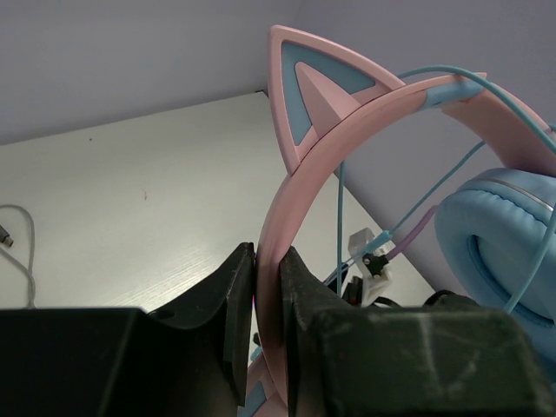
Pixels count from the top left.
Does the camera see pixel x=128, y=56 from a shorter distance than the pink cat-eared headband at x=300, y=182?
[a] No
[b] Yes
a

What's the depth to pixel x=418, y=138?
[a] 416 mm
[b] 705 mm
b

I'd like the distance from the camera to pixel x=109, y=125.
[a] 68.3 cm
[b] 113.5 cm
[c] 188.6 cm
a

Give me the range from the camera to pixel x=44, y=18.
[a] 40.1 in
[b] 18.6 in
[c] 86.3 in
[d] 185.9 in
b

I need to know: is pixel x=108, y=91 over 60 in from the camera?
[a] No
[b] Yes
a

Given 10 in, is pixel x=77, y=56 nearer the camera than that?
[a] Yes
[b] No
b

